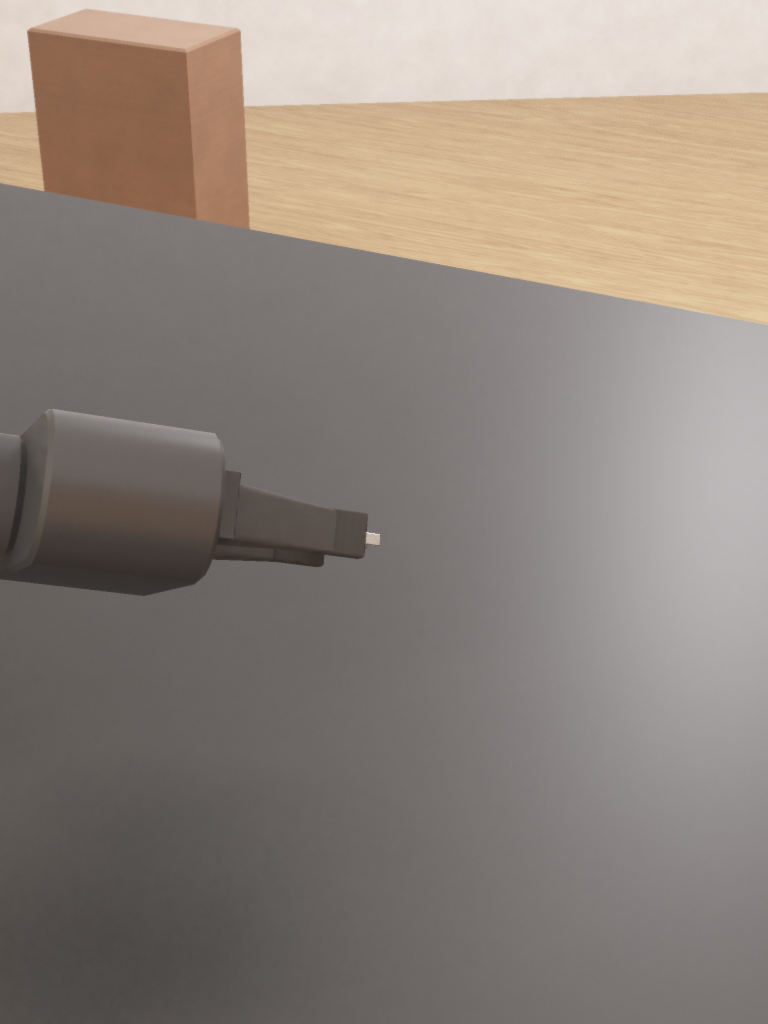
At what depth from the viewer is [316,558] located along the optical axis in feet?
2.24

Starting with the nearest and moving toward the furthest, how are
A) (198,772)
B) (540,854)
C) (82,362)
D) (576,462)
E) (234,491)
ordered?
(234,491)
(540,854)
(198,772)
(576,462)
(82,362)

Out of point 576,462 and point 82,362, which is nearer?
point 576,462

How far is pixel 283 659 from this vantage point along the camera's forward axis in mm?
753

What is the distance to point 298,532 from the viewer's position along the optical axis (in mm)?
620

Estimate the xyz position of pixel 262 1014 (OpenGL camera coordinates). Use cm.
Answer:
(-4.1, -17.1, -56.9)

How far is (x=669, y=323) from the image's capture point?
108.2cm

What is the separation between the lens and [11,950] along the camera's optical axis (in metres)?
0.60

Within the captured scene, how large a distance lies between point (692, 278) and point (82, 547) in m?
2.46

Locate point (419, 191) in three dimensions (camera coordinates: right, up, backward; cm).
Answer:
(7.0, 63.6, -331.9)

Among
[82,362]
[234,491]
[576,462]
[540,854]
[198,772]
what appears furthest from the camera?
[82,362]

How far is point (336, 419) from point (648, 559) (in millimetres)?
222

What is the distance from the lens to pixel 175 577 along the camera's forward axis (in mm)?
588

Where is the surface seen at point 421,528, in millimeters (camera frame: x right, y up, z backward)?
(19, -8, -854)

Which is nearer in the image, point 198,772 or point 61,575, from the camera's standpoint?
point 61,575

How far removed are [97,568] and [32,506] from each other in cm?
3.1

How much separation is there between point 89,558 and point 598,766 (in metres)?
0.24

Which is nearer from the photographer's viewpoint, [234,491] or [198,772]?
[234,491]

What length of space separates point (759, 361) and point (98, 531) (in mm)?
577

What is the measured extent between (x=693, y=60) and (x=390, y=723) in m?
3.43

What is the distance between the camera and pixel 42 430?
58.1cm

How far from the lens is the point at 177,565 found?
1.906 ft

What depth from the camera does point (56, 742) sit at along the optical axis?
0.70m
